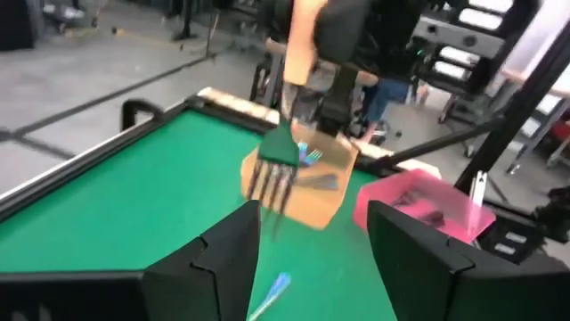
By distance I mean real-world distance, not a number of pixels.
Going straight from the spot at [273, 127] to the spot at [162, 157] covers 0.311 m.
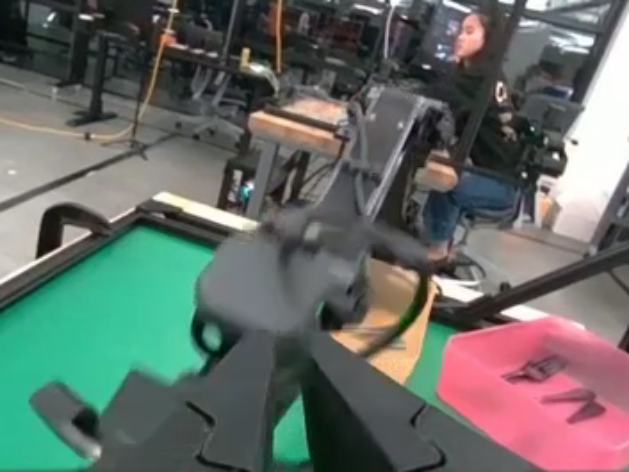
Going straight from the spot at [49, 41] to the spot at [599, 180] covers 4.759 m.
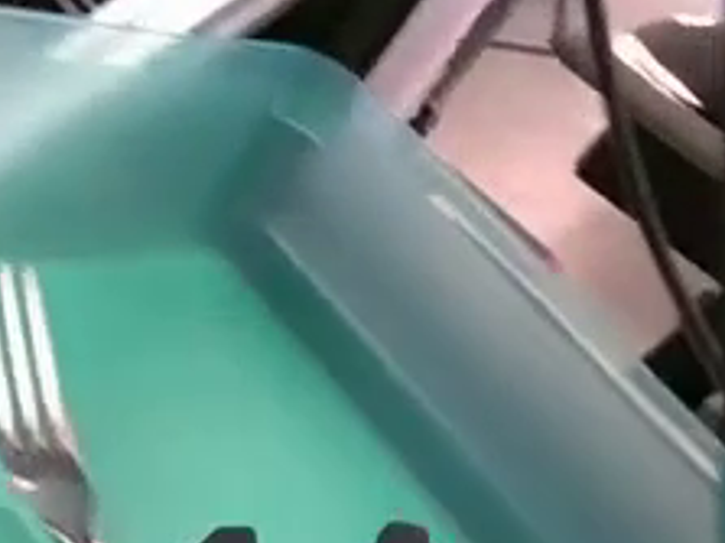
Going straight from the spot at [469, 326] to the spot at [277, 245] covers 0.061 m.
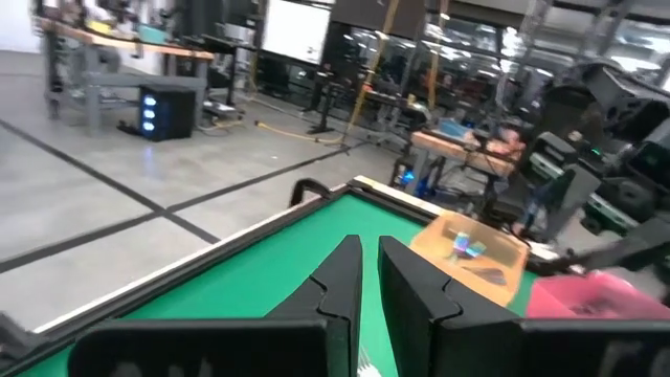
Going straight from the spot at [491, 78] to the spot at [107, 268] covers 4.184 m.
